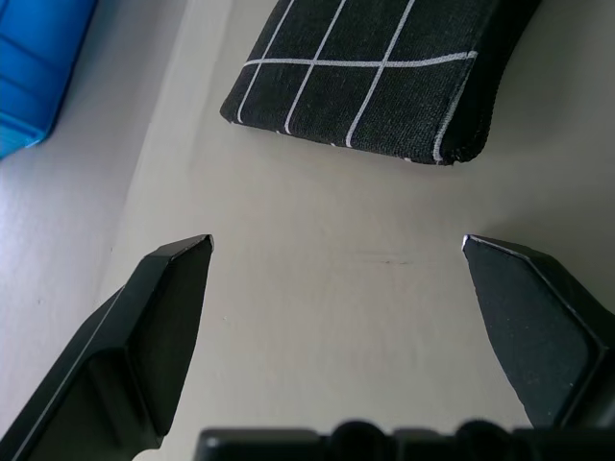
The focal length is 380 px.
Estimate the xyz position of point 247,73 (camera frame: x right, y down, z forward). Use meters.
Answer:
(-0.029, -0.077, 0.183)

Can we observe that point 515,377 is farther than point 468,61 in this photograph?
No

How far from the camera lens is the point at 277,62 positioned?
17.0 centimetres

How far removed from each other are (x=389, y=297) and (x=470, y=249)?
0.102ft

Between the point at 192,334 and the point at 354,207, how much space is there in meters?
0.07

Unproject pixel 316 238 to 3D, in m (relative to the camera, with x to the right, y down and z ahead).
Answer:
(0.004, 0.003, 0.145)

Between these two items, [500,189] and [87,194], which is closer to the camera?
[500,189]

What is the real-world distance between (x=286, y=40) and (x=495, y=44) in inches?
3.86

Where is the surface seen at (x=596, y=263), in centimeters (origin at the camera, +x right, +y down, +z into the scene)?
(7.0, 0.8, 9.0)

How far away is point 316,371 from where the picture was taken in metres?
0.13

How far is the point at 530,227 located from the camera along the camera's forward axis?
98mm

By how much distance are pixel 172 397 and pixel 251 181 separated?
117 mm

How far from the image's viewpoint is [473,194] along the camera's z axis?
0.362 ft

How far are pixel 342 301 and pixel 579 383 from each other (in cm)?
7.7

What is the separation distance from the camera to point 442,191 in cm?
11.8

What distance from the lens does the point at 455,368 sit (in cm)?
10.1

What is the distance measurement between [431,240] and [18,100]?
0.38 m

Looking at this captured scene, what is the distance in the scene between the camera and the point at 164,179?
0.726 ft

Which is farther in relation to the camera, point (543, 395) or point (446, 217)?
point (446, 217)

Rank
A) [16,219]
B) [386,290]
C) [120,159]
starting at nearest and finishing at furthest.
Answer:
[386,290], [120,159], [16,219]

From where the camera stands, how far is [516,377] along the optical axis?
0.08 meters

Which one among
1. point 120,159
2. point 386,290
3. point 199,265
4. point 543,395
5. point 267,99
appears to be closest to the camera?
point 543,395

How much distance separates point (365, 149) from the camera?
12.4 centimetres
